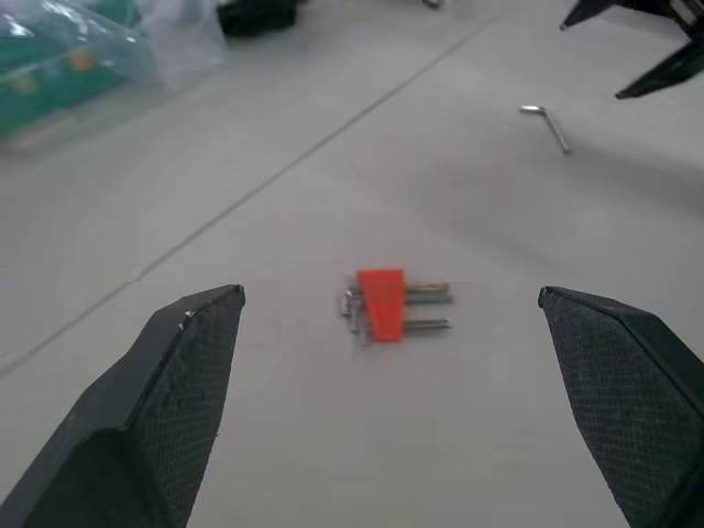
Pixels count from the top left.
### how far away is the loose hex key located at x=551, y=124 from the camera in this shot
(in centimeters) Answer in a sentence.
The loose hex key located at x=551, y=124 lies at roughly 39.9 centimeters from the camera.

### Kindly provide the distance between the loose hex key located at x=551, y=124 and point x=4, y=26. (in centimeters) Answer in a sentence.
The loose hex key located at x=551, y=124 and point x=4, y=26 are 47.6 centimeters apart.

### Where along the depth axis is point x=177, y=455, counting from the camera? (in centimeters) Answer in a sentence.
The depth of point x=177, y=455 is 6.6 centimeters.

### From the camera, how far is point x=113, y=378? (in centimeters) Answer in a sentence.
Relative to the camera, point x=113, y=378 sits at a depth of 6.2 centimeters.

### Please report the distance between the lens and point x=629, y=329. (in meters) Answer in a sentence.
From the lens, point x=629, y=329 is about 0.072 meters away.

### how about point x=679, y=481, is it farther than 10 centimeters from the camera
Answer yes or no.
no

